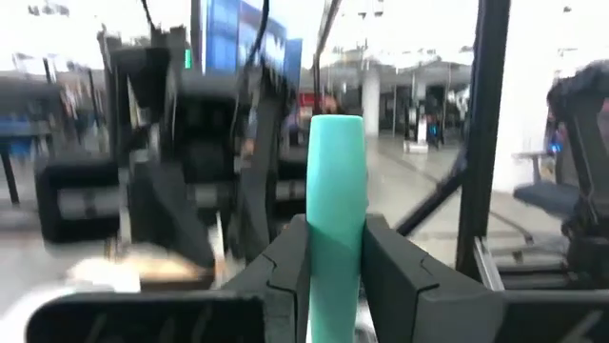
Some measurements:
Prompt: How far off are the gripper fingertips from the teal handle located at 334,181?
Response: 2.4 centimeters.

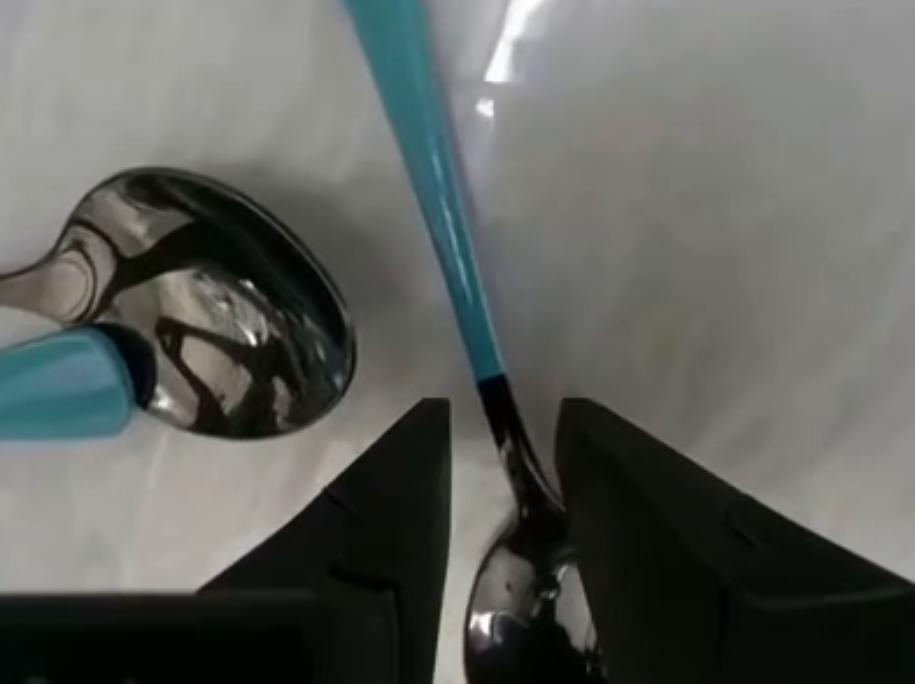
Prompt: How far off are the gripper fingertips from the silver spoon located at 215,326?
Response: 4.6 centimeters.

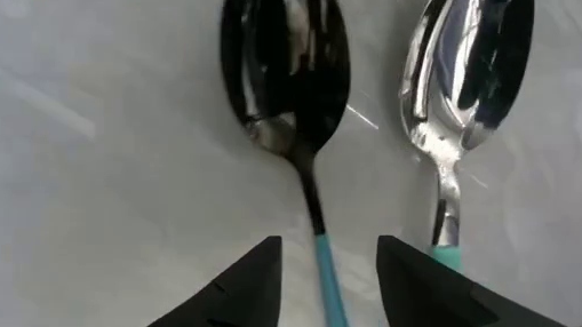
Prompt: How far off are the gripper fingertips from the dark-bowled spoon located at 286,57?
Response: 5.7 centimeters.

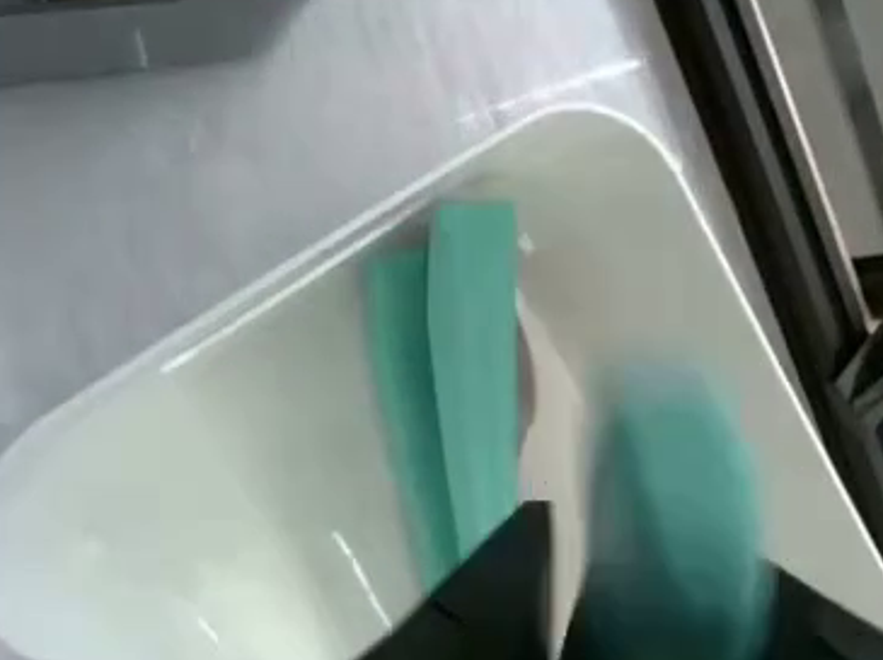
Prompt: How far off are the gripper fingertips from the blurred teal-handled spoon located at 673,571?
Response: 4.2 centimeters.

